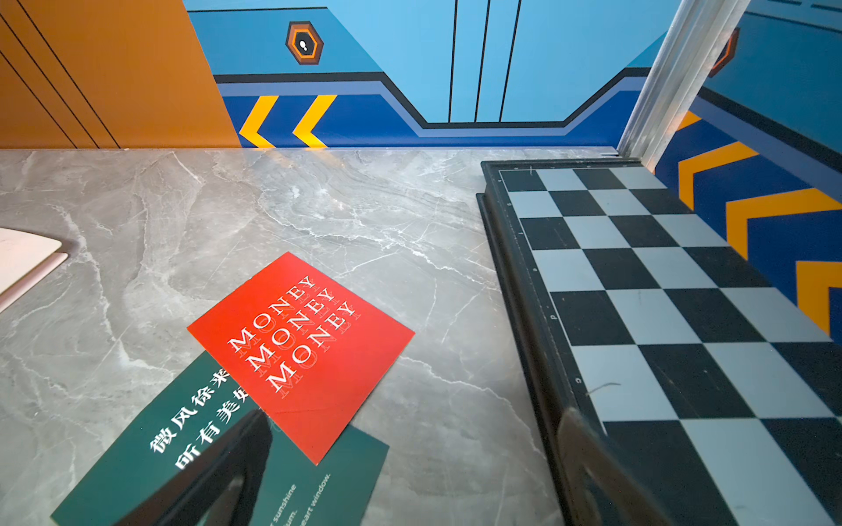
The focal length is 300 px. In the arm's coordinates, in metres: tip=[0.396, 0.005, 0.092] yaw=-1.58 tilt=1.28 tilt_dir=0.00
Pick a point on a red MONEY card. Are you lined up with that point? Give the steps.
Red MONEY card: at (305, 344)
Spot straight below the gripper: (417, 488)
Gap right in the image ≈ -0.079 m
Gap up in the image ≈ 0.076 m
Image right, in the arm's axes = (cos(yaw), sin(yaw)) = (cos(-1.58), sin(-1.58)) = (-0.009, -1.000)
Image up, in the arm's axes = (-sin(yaw), cos(yaw)) = (1.000, -0.009)
Move = gap right · image right + gap up · image up = -0.079 · (-0.009, -1.000) + 0.076 · (1.000, -0.009) = (0.077, 0.078) m
New position = tip + move = (0.396, 0.005) + (0.077, 0.078) = (0.473, 0.083) m
Distance to move = √(0.077² + 0.078²) = 0.110 m
Lined up (within 0.02 m)? 0.110 ≥ 0.02, so no
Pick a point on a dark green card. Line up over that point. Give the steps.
Dark green card: at (308, 494)
Spot straight below the gripper: (417, 488)
Gap right in the image ≈ -0.055 m
Gap up in the image ≈ -0.004 m
Image right, in the arm's axes = (cos(yaw), sin(yaw)) = (cos(-1.58), sin(-1.58)) = (-0.009, -1.000)
Image up, in the arm's axes = (-sin(yaw), cos(yaw)) = (1.000, -0.009)
Move = gap right · image right + gap up · image up = -0.055 · (-0.009, -1.000) + (-0.004) · (1.000, -0.009) = (-0.004, 0.055) m
New position = tip + move = (0.396, 0.005) + (-0.004, 0.055) = (0.392, 0.060) m
Distance to move = √((-0.004)² + 0.055²) = 0.055 m
Already lined up (within 0.02 m)? 0.055 ≥ 0.02, so no
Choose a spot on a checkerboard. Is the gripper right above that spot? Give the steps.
Checkerboard: at (703, 371)
Spot straight below the gripper: (417, 488)
Gap right in the image ≈ 0.147 m
Gap up in the image ≈ 0.039 m
Image right, in the arm's axes = (cos(yaw), sin(yaw)) = (cos(-1.58), sin(-1.58)) = (-0.009, -1.000)
Image up, in the arm's axes = (-sin(yaw), cos(yaw)) = (1.000, -0.009)
Move = gap right · image right + gap up · image up = 0.147 · (-0.009, -1.000) + 0.039 · (1.000, -0.009) = (0.038, -0.147) m
New position = tip + move = (0.396, 0.005) + (0.038, -0.147) = (0.434, -0.142) m
Distance to move = √(0.038² + (-0.147)²) = 0.152 m
Lined up (within 0.02 m)? 0.152 ≥ 0.02, so no
